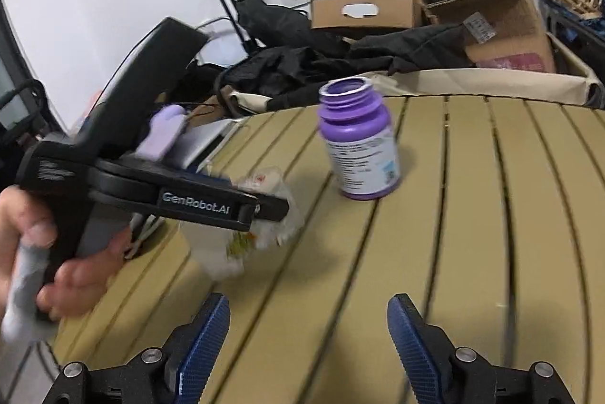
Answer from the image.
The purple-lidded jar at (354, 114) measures 56 millimetres across.
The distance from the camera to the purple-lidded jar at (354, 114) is 213 millimetres.
